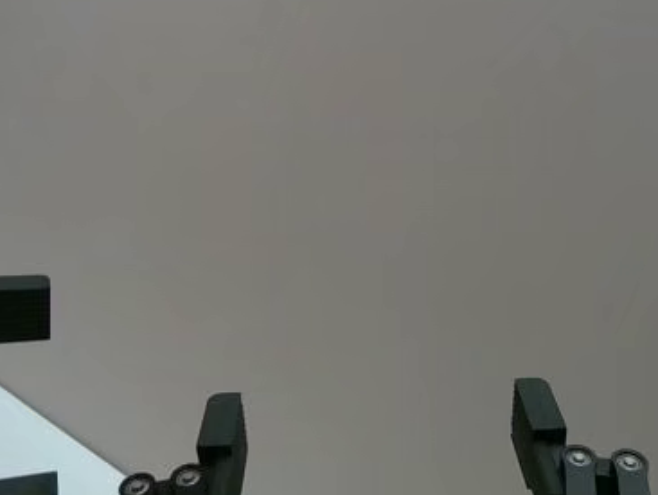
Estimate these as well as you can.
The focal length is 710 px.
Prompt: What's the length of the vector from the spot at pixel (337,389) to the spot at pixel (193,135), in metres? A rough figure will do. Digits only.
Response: 0.16

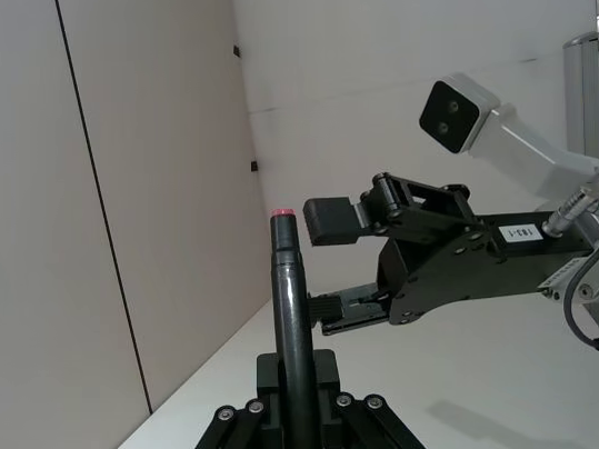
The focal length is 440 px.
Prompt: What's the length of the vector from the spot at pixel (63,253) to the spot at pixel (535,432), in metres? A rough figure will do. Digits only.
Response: 0.48

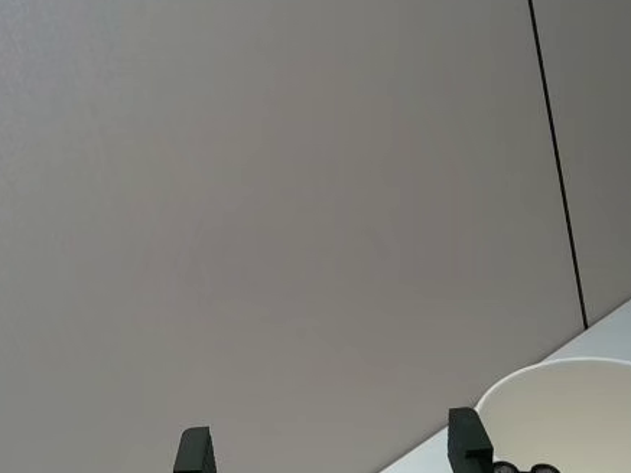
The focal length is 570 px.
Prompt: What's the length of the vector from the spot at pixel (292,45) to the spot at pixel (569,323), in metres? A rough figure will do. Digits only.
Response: 0.35

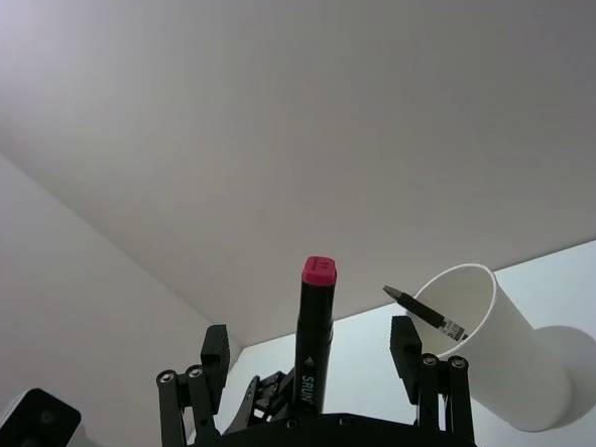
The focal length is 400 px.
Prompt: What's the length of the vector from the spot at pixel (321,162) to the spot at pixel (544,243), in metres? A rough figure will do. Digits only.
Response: 0.26

